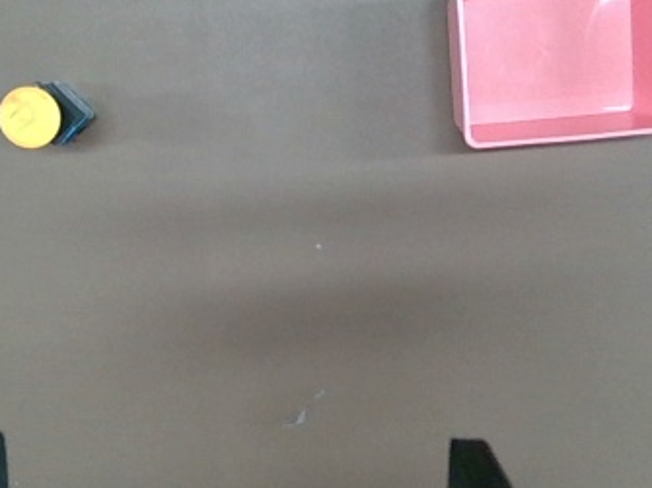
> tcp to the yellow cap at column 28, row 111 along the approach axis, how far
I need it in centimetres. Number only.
31.7
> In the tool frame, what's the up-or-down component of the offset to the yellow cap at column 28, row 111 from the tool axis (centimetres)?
up: 6.9
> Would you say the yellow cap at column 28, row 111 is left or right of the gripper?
left
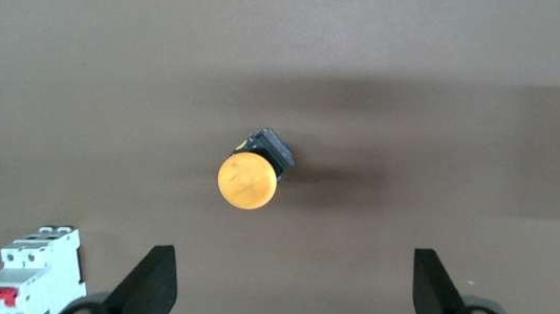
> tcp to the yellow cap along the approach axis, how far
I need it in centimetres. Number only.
10.3
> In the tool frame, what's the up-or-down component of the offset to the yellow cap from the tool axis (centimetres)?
up: 0.4
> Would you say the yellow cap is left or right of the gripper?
left
